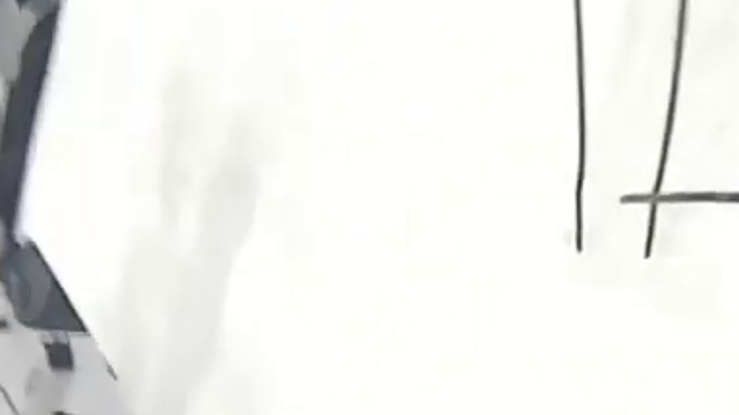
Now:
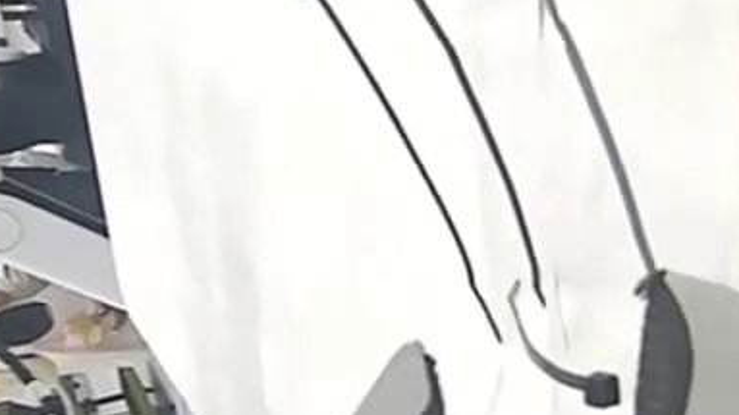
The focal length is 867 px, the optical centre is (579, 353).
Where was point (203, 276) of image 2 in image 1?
[177, 197]
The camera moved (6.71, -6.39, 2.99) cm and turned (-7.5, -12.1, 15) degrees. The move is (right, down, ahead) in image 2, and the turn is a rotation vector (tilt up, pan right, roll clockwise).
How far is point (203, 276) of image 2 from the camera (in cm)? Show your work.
Match in image 1: (177, 197)
Lens distortion: small
Without the rotation = (177, 197) rotated by (7.5, 12.1, -15) degrees = (335, 176)
Disparity in x = 335 − 203 = 132 px
Pixels from centre = 335 − 579 = -244 px
Depth = (focal length × move right − pixels from centre × move ahead) / disparity = (867 × 6.71 − (-244) × 2.99) / 132 = (5817.57 − (-729.56)) / 132 = 6547.13 / 132 = 49.6 cm
